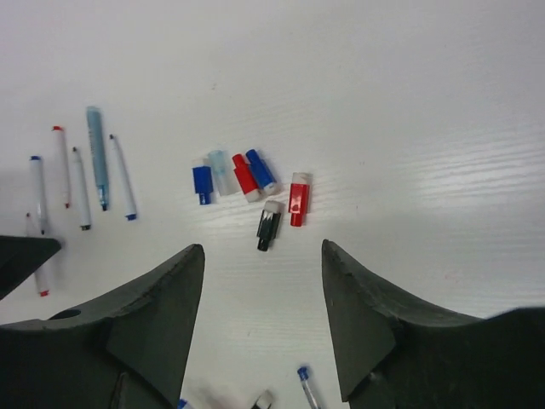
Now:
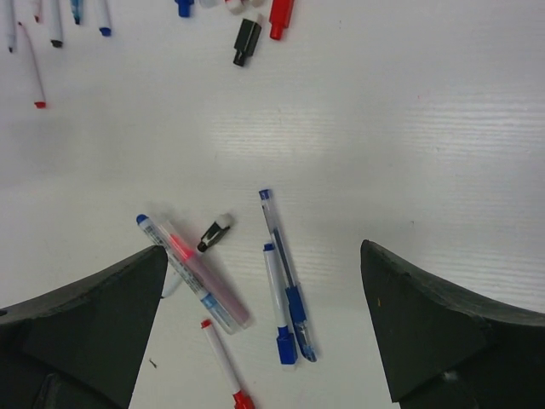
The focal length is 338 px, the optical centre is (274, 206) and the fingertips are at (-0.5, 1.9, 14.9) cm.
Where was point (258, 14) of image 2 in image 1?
[276, 203]
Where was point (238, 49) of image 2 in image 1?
[260, 237]
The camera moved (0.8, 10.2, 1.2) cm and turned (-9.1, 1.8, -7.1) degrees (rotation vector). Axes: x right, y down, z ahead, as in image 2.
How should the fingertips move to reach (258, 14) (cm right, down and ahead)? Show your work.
In image 1: (276, 203)
Lens distortion: small
Without the rotation = (276, 203) rotated by (9.1, -1.8, 7.1) degrees = (269, 149)
Disparity in y = 149 − 14 = 135 px
Pixels from centre = 149 − 206 = -57 px
Depth = (focal length × move down − pixels from centre × move ahead) ÷ disparity = (338 × 10.2 − (-57) × 1.2) ÷ 135 = (3447.6 − (-68.4)) ÷ 135 = 3516 ÷ 135 = 26.0 cm
Right of the camera ≈ -1.2 cm
Down from the camera ≈ -15.0 cm
From the fingertips = (right, down, depth) − fingertips = (-1.2, -15.0, 26.0) − (-0.5, 1.9, 14.9) = (-0.7, -16.9, 11.1) cm
Between the fingers? no
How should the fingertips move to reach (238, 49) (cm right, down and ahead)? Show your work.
In image 1: (260, 237)
Lens distortion: small
Without the rotation = (260, 237) rotated by (9.1, -1.8, 7.1) degrees = (249, 181)
Disparity in y = 181 − 49 = 132 px
Pixels from centre = 181 − 206 = -25 px
Depth = (focal length × move down − pixels from centre × move ahead) ÷ disparity = (338 × 10.2 − (-25) × 1.2) ÷ 132 = (3447.6 − (-30)) ÷ 132 = 3477.6 ÷ 132 = 26.3 cm
Right of the camera ≈ -2.9 cm
Down from the camera ≈ -12.4 cm
From the fingertips = (right, down, depth) − fingertips = (-2.9, -12.4, 26.3) − (-0.5, 1.9, 14.9) = (-2.4, -14.3, 11.4) cm
Between the fingers? no
